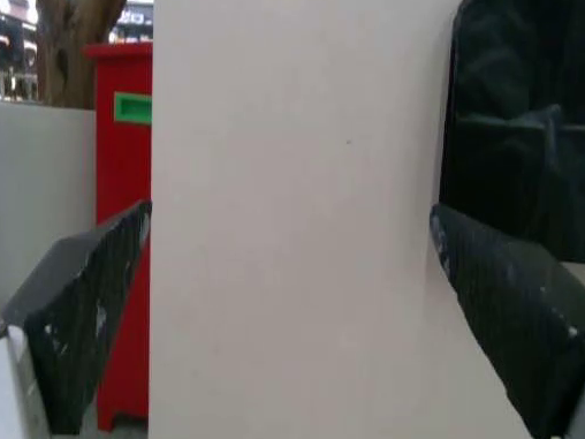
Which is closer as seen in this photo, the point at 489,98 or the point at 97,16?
the point at 489,98

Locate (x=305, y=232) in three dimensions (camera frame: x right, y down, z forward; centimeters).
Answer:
(1.8, 1.4, 52.8)

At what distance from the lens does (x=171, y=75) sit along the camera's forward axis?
509 mm

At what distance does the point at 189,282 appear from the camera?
0.55 meters

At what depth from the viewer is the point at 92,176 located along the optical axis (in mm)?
760

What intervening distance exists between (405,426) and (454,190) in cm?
26.6

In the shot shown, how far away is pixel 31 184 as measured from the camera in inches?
28.20

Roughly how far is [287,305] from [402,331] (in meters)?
0.16

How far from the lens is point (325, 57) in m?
0.50

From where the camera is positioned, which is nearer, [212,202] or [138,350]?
[212,202]

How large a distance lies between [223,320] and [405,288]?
0.860 feet

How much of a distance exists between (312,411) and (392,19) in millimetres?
424

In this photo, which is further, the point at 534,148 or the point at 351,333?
the point at 351,333

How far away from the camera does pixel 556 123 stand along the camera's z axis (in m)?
0.46

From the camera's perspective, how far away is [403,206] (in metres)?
0.52

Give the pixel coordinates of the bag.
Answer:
[552, 108]

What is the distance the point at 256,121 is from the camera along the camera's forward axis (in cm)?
51.1

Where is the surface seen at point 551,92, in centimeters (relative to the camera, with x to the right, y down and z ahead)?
(29.7, -10.9, 45.3)
